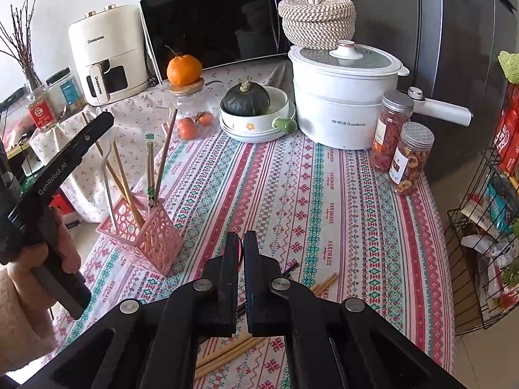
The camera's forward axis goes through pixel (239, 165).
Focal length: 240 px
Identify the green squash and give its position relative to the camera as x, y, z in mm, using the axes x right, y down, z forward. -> (9, -158, 464)
